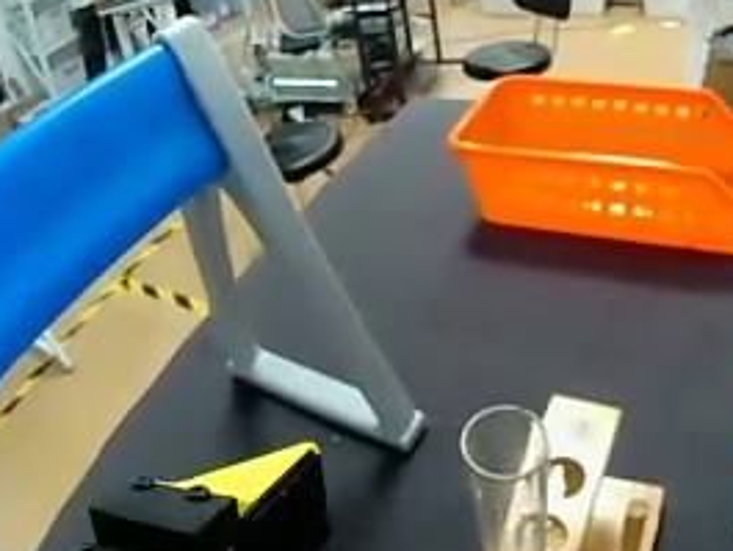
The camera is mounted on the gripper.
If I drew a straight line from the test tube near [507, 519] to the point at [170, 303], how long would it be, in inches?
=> Roughly 74.5 in
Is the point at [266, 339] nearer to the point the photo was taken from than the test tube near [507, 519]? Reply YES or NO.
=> NO
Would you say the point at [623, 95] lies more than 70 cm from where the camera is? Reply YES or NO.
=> NO
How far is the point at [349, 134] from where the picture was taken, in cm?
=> Roughly 252.0 cm
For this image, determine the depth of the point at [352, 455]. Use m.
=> Roughly 0.379 m
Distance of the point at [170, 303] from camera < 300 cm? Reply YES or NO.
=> YES
